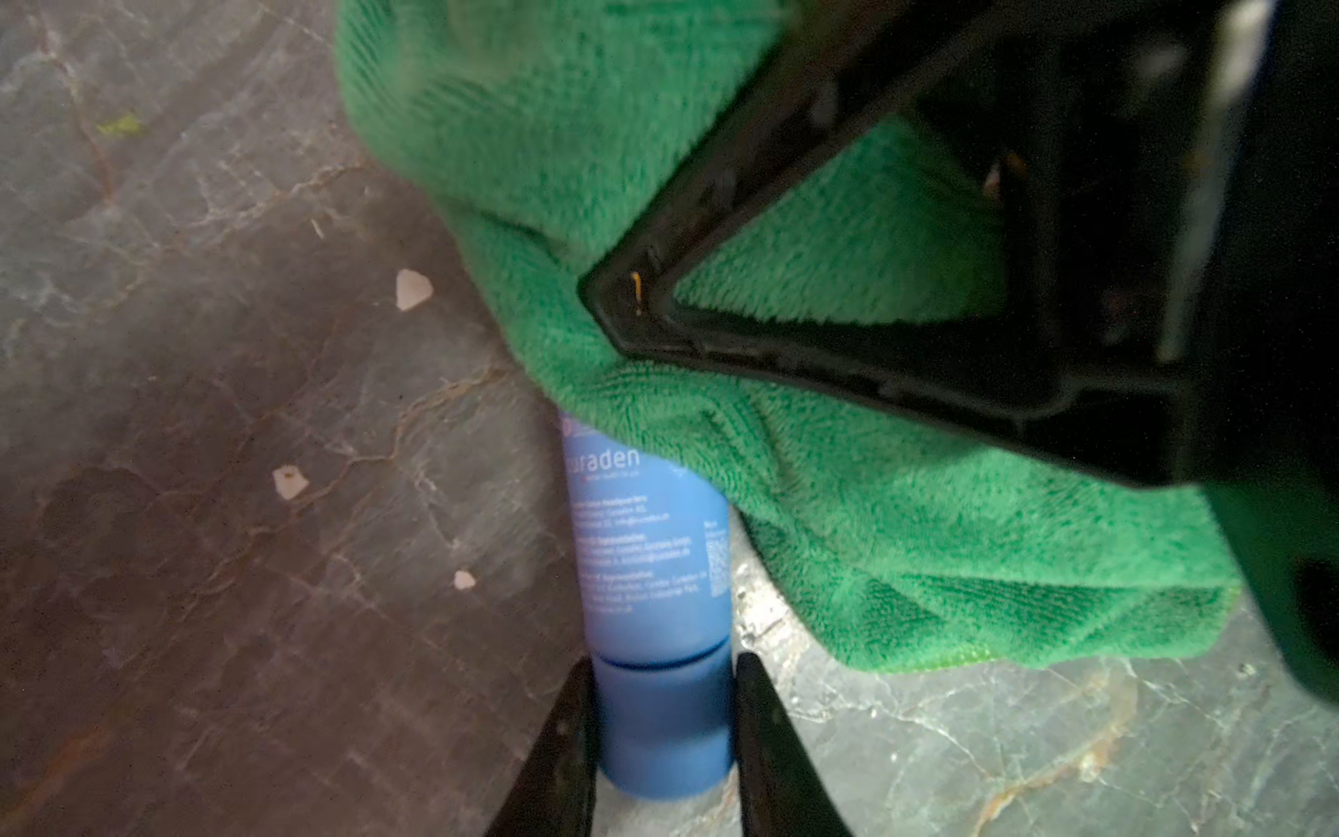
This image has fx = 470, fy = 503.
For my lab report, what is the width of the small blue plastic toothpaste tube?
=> I'd estimate 1.1 inches.
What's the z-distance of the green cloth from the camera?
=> It's 3.2 inches away.
